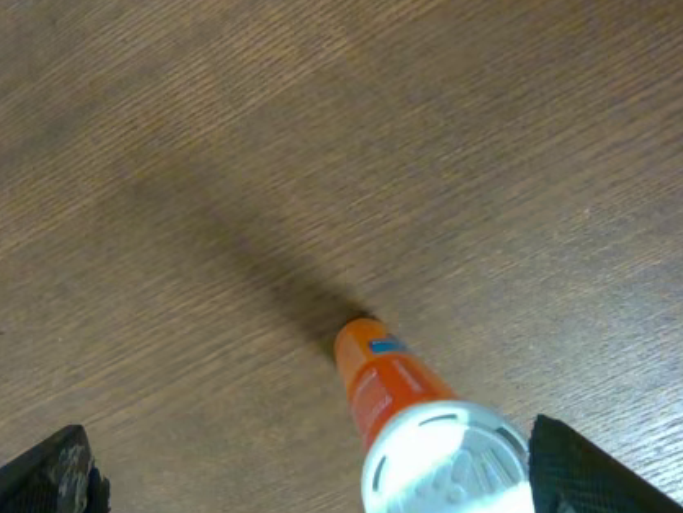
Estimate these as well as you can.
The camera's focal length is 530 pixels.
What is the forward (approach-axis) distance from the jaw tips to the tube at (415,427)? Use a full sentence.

Projected onto the approach axis, the distance from the fingertips to the tube at (415,427) comes to 0.6 cm.

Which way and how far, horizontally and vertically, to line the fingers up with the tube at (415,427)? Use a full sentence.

To point right at the tube at (415,427), I need to shift 2.4 cm right and 0.1 cm up.

